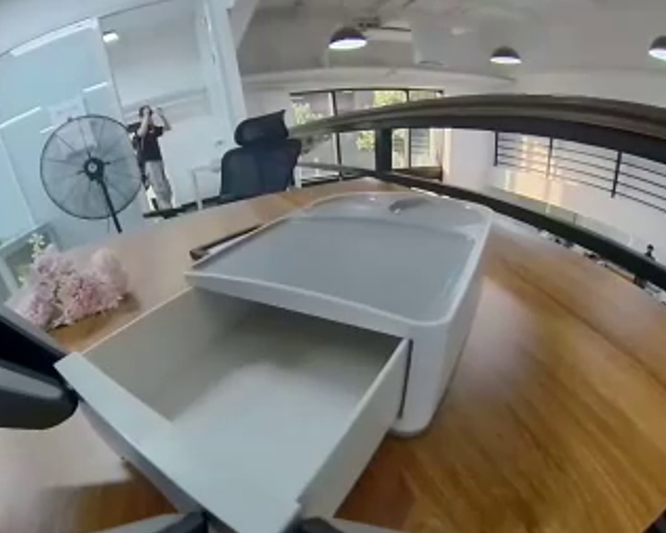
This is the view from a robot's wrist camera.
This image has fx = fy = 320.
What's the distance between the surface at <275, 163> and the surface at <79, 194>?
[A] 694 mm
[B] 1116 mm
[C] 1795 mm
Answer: [C] 1795 mm
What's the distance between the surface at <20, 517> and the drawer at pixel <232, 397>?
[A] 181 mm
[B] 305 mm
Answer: [A] 181 mm
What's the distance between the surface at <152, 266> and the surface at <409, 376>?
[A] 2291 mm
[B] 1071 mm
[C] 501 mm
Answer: [C] 501 mm
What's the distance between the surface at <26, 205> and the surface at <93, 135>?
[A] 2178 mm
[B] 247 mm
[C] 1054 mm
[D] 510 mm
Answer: [C] 1054 mm
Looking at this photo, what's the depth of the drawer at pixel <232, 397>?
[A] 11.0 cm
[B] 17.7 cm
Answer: [B] 17.7 cm
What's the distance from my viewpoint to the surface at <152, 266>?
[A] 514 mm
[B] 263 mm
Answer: [A] 514 mm
